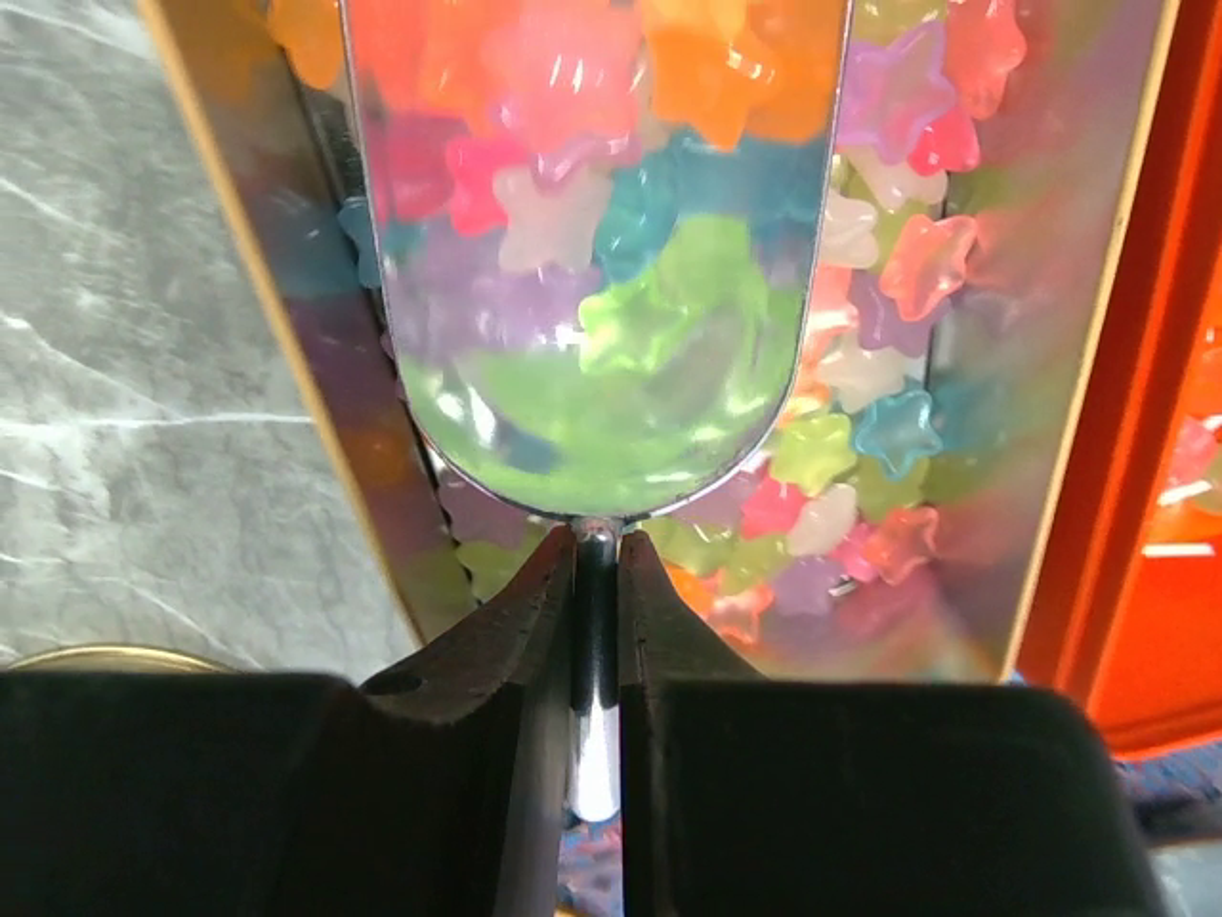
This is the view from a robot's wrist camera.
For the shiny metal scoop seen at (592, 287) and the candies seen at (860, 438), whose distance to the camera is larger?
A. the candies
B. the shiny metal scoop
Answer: A
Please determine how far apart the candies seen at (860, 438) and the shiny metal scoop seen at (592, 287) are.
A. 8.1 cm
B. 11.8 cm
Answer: A
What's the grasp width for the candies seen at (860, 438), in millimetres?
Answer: 17 mm
